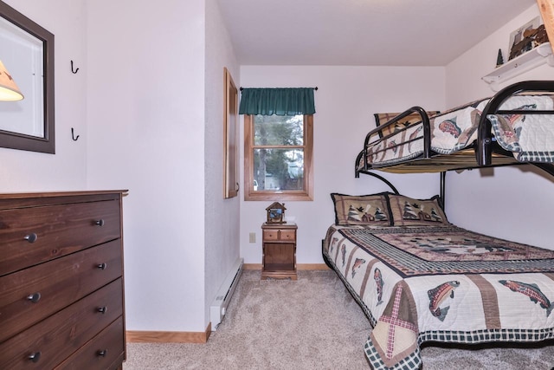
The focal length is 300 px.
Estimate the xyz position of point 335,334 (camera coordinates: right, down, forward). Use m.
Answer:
(0.39, 1.00, 2.02)

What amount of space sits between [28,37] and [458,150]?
6.92ft

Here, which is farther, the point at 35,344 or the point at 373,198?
the point at 373,198

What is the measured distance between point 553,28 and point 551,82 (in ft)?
2.30

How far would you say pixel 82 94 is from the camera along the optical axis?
1.85 meters

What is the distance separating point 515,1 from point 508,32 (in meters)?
0.38

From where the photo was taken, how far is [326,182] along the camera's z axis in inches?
141

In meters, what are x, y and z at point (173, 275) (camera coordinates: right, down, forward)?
(-0.65, 0.57, 1.89)

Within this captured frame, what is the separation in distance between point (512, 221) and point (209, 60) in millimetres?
2821

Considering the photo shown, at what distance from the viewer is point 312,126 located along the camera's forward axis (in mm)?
3590

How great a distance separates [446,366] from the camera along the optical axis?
163cm

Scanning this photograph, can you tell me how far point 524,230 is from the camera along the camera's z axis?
2514 mm

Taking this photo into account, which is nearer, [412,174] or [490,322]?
[490,322]

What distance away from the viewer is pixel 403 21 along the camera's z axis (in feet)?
8.52

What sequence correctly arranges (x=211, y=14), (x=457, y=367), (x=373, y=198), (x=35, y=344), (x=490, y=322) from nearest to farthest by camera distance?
(x=35, y=344)
(x=490, y=322)
(x=457, y=367)
(x=211, y=14)
(x=373, y=198)

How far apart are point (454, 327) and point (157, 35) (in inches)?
89.3

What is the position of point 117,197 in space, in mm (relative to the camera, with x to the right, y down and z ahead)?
(-742, 56, 1402)

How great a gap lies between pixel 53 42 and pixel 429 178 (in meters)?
3.70

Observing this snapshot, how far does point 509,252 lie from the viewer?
6.51ft

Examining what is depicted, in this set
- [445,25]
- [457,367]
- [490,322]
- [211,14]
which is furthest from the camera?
[445,25]

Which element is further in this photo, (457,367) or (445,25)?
(445,25)

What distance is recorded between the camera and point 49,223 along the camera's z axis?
3.26 ft

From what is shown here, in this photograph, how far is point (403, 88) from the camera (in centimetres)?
363
